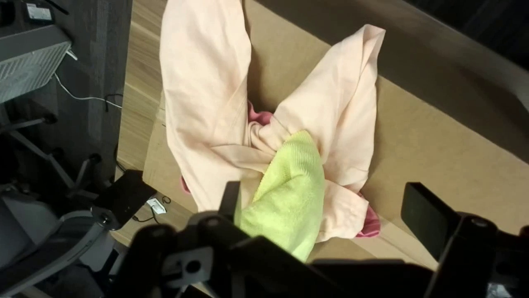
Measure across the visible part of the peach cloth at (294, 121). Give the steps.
Physical size ≈ 22.4 cm
Edge pixels: (166, 109), (374, 129)
Apparent size = √((374 − 166)² + (129 − 109)²) = 209 px
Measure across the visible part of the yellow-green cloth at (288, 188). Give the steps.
Physical size ≈ 6.6 cm
Edge pixels: (263, 176), (322, 205)
Apparent size = √((322 − 263)² + (205 − 176)²) = 66 px
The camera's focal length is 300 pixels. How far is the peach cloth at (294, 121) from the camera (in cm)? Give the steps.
Depth = focal length × physical size / apparent size = 300 × 22.4 / 209 = 32.2 cm
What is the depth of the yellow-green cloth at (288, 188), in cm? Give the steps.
Depth = focal length × physical size / apparent size = 300 × 6.6 / 66 = 30.0 cm
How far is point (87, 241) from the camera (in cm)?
162.3
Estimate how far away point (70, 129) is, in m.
2.188
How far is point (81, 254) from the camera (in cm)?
158.5
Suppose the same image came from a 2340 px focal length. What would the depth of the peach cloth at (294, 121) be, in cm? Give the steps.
Depth = focal length × physical size / apparent size = 2340 × 22.4 / 209 = 250.8 cm
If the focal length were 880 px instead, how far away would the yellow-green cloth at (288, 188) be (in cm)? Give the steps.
Depth = focal length × physical size / apparent size = 880 × 6.6 / 66 = 88.0 cm
